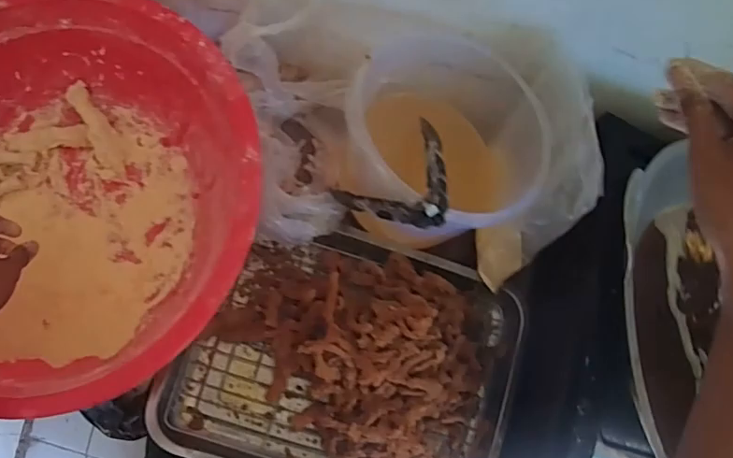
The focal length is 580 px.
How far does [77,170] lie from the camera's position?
0.61m

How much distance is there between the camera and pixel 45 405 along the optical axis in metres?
0.39

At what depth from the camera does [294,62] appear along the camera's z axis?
2.272ft

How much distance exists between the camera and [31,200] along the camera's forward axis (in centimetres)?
58.8

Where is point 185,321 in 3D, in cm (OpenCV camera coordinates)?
(-14.7, 7.5, 44.8)

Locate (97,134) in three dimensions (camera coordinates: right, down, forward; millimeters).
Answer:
(-306, -117, 612)

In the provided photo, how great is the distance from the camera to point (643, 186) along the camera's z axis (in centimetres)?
51.7

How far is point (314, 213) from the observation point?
612 mm

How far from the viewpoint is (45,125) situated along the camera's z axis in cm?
61.4

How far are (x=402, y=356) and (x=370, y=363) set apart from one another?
0.108 feet

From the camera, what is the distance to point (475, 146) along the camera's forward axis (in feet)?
2.28

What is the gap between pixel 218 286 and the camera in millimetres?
463

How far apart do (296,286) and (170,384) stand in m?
0.18

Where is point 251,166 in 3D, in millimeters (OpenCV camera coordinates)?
(-100, -56, 499)
